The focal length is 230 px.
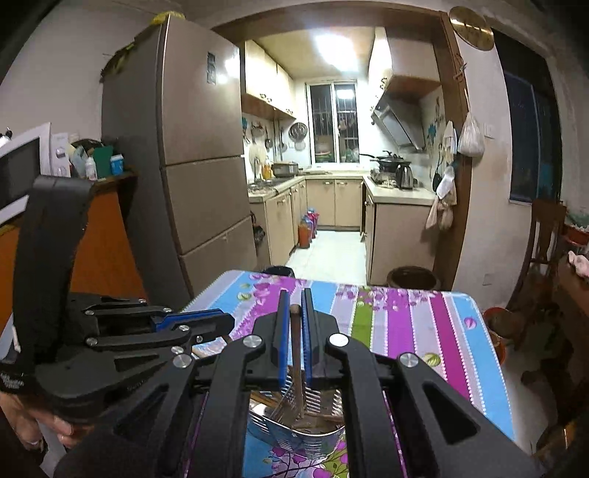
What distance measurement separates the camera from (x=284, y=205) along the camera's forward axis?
2117 mm

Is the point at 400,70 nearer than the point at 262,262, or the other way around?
the point at 400,70

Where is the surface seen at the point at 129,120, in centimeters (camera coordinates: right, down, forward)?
(-71.9, -52.9, 66.6)

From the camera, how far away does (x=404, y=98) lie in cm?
160.0

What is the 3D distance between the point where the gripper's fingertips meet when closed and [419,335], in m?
0.42

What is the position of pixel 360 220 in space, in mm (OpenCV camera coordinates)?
(882, -311, 2982)

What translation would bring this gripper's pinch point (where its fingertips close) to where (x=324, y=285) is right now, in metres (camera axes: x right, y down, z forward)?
(0.079, 0.083, 0.498)

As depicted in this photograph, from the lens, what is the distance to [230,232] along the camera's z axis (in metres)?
1.11

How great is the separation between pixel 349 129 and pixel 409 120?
1512 mm

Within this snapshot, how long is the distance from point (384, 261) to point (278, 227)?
3.136ft

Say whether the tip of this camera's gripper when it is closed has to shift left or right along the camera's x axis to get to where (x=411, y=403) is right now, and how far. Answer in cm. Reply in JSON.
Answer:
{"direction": "right", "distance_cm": 3.3}

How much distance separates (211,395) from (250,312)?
20.01 inches

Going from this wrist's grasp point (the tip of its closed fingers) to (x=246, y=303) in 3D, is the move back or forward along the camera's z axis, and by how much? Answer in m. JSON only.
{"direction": "forward", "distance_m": 0.440}

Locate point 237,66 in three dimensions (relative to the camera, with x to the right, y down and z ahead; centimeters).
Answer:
(-32.6, -99.6, 94.7)

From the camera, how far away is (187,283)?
2.838 feet

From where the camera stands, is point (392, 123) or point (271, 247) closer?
point (271, 247)

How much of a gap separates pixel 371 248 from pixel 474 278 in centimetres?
83.5

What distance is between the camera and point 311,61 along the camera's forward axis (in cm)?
213.7

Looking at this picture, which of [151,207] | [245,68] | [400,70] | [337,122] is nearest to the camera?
[151,207]

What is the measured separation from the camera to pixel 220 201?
1.01 m

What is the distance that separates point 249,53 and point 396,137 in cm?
177.6

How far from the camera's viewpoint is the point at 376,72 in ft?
5.53

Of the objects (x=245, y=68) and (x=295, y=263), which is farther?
(x=295, y=263)

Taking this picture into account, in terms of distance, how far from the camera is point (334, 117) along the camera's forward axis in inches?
118.87

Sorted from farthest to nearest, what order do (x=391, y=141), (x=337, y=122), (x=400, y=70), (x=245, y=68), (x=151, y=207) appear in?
1. (x=337, y=122)
2. (x=391, y=141)
3. (x=245, y=68)
4. (x=400, y=70)
5. (x=151, y=207)

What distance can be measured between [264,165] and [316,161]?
0.95 meters

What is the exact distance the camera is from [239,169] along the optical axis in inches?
44.85
